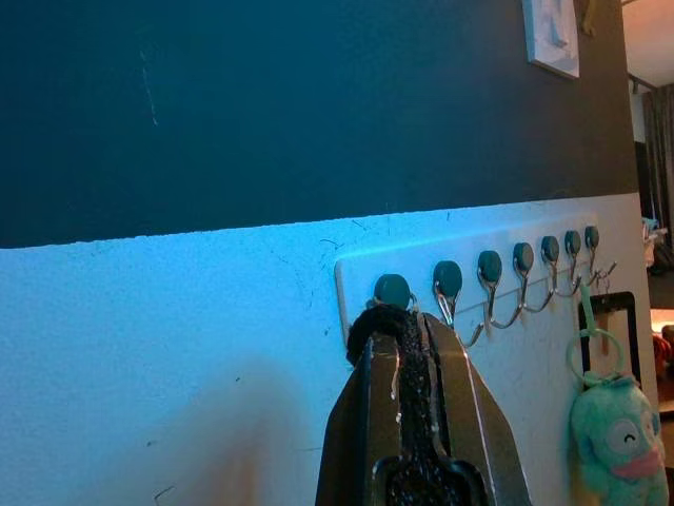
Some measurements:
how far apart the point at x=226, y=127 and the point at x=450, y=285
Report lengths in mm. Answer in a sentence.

The direct distance between the point at x=226, y=127 and the point at x=450, y=285 works out to 129 millimetres.

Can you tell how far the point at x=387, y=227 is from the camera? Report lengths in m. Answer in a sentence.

Measured from the camera, the point at x=387, y=227 is 0.196 metres away.

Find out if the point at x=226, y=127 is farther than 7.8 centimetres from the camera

yes

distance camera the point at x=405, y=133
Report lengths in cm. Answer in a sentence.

The distance between the lens and the point at x=405, y=133 is 21.1 centimetres.

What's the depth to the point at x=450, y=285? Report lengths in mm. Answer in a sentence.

The camera sees the point at x=450, y=285 at a depth of 213 millimetres.

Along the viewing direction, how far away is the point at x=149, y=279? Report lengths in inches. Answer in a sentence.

The camera sees the point at x=149, y=279 at a depth of 5.2 inches.

